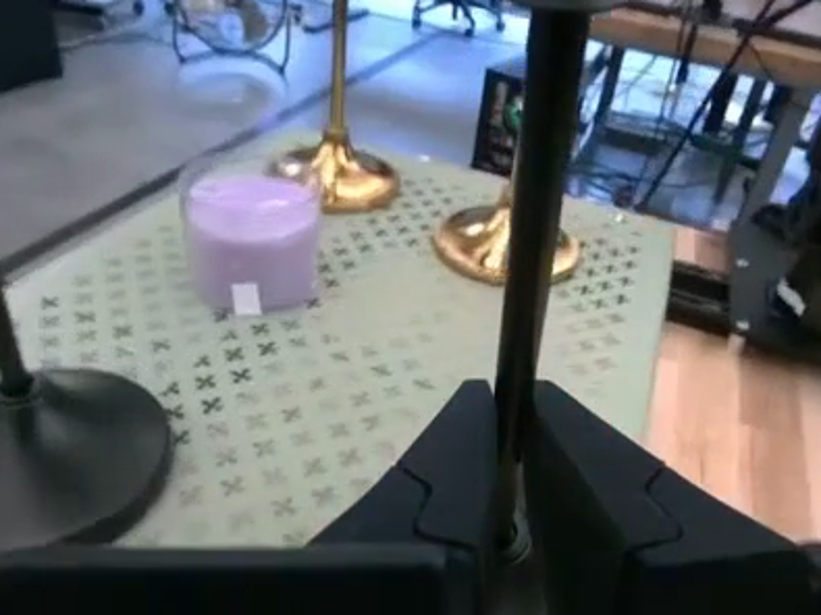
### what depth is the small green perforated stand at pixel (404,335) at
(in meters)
Approx. 0.257 m

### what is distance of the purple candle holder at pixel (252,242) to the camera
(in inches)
Approx. 9.4 in

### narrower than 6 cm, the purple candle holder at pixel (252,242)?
Yes

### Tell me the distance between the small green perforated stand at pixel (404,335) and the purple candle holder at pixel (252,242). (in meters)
Approx. 0.065 m

